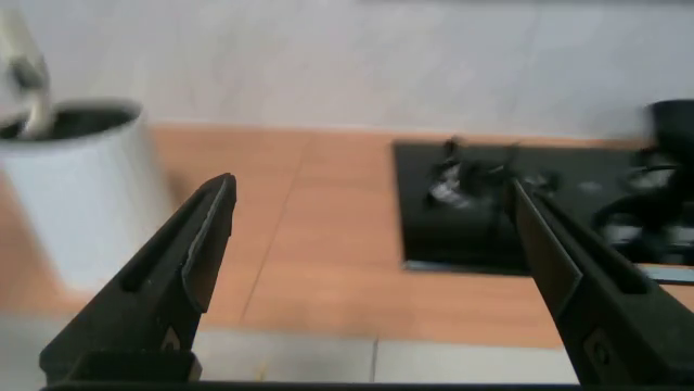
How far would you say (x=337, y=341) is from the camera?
0.383 metres

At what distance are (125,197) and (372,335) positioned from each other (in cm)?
32.7

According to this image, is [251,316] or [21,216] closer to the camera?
[251,316]

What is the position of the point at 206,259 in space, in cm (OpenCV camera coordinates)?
(-4.0, 1.8, 10.2)

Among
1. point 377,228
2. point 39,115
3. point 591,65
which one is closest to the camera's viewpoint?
point 39,115

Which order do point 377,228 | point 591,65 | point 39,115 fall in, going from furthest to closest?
1. point 591,65
2. point 377,228
3. point 39,115

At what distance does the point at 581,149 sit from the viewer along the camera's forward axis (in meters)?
0.757

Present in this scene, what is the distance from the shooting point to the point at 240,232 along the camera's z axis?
20.85 inches

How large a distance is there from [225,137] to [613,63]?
879mm

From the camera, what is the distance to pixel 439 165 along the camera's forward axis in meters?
0.686

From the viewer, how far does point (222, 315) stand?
408 mm

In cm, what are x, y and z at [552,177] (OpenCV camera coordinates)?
(39.6, -3.3, 65.8)

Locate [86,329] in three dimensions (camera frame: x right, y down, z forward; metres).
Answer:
(-0.051, 0.027, 0.069)

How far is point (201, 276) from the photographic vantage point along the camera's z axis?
97 mm

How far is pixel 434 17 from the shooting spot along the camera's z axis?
0.729m

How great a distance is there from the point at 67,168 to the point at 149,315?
14.54 inches

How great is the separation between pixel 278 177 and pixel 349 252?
24.8 cm

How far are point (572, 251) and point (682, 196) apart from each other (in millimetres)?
701

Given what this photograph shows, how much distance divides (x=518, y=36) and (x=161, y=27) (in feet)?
2.590

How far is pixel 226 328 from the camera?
1.298ft

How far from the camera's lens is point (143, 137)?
424mm

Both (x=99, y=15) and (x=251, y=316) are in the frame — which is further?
(x=99, y=15)
